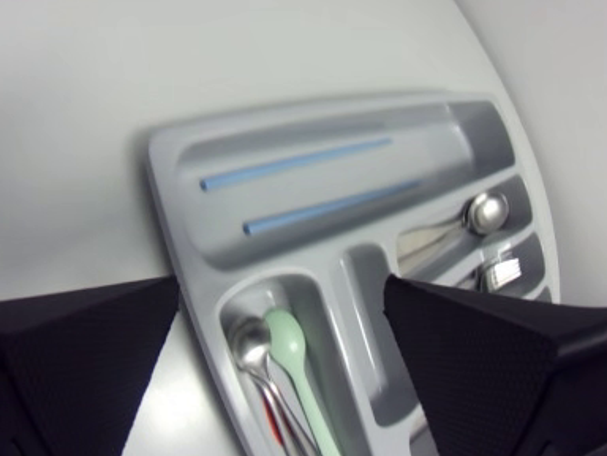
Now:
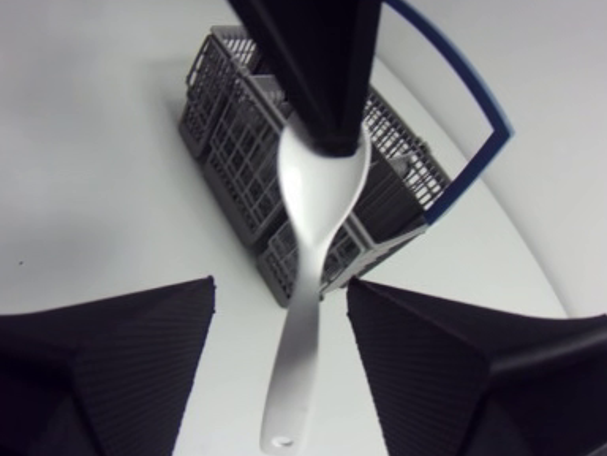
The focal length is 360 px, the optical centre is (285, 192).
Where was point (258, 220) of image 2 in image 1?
out of view
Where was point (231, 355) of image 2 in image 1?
out of view
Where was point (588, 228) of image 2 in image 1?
[546, 20]
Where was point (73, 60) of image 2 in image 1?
out of view
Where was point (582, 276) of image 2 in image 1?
[540, 76]
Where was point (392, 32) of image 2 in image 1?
out of view
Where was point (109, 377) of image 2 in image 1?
on the gripper
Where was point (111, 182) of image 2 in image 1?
out of view
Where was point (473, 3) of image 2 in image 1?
out of view
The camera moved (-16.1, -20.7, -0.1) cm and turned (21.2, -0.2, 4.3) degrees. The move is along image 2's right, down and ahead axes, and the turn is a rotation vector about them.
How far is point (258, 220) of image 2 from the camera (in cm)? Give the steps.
Match in image 1: out of view, so can't triangulate
Depth ~ 28.7 cm
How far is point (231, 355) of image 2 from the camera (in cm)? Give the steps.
Match in image 1: out of view, so can't triangulate
Depth ~ 24.2 cm
